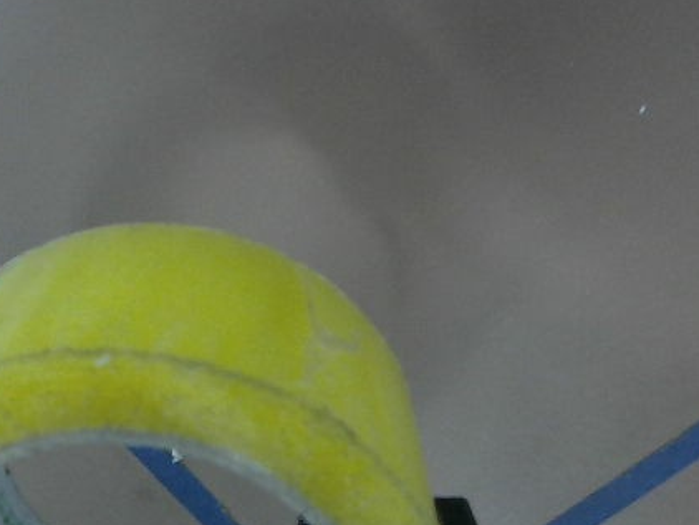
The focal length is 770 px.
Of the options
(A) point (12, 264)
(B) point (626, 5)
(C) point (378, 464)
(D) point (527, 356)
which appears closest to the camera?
(C) point (378, 464)

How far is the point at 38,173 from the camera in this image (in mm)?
214

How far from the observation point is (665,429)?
0.739 feet

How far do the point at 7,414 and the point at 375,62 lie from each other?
13.3 centimetres

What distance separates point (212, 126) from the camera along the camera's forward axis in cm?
20.9

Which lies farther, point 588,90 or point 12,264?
point 588,90

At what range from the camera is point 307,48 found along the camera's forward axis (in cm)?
20.3

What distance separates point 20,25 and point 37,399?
0.441 ft

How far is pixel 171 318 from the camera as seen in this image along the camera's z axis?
0.380 ft

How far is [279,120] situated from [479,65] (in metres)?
0.06

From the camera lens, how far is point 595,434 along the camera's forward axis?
0.23 metres

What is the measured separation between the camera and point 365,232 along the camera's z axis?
21.4cm

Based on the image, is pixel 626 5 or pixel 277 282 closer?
pixel 277 282

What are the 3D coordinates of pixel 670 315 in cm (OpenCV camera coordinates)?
(8.9, 1.5, 21.7)

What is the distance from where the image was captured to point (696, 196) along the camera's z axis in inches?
8.21

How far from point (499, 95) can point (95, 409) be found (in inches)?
5.43

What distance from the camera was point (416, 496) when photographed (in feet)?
0.40

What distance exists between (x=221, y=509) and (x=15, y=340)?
5.62 inches

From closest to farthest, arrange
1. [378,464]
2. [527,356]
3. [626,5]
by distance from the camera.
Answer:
[378,464]
[626,5]
[527,356]

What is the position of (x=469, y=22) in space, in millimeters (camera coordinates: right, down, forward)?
(31, -62, 200)

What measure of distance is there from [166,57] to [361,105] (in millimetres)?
54

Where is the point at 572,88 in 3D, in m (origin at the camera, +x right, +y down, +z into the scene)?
(0.058, -0.045, 0.203)

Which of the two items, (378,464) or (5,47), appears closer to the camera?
(378,464)
